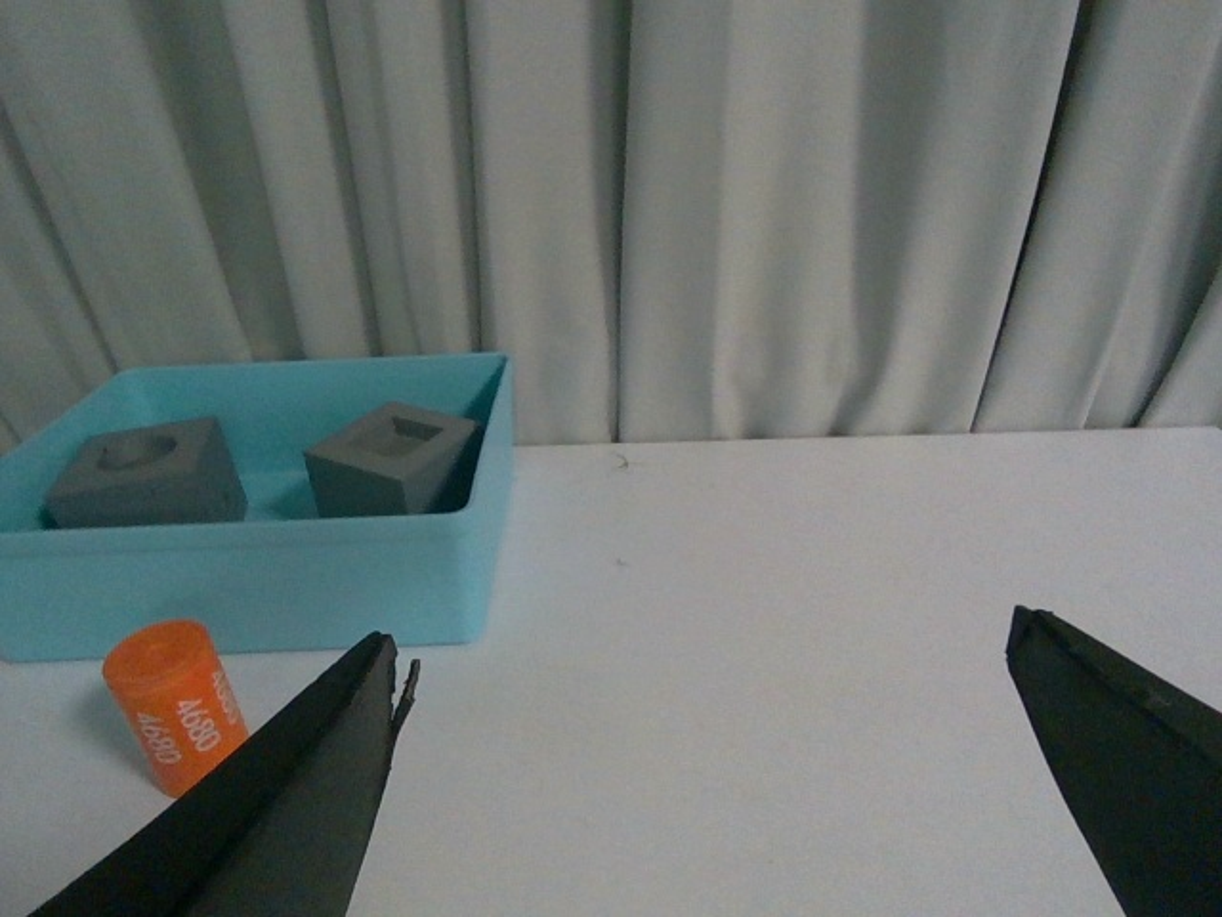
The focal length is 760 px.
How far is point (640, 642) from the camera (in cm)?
47.5
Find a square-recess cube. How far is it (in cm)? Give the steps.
Position in the image: (388, 467)
Opposite edges: (306, 462), (459, 457)
Span in the image = √((459 − 306)² + (462 − 457)²) = 153 px
Real span ≈ 10.5 cm
Distance from the camera = focal length × real span / span in the image = 760 × 10.5 / 153 = 52.2 cm
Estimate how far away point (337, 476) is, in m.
0.51
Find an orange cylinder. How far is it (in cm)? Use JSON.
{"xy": [167, 679], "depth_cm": 34.8}
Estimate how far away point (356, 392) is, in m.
0.63
